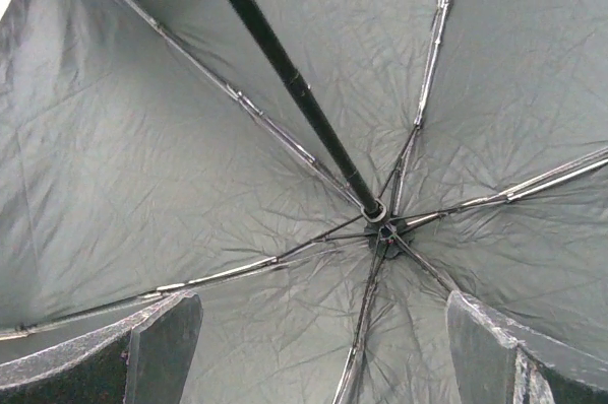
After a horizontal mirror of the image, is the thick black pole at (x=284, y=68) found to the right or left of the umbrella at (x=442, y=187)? right
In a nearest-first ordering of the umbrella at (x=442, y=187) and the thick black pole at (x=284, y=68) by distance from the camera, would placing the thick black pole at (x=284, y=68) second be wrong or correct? wrong
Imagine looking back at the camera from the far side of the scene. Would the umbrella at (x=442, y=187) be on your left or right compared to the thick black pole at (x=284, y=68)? left
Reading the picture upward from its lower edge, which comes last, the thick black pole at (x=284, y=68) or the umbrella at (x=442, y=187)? the thick black pole
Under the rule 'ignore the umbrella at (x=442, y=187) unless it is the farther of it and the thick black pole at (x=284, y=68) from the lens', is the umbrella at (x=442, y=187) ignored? no
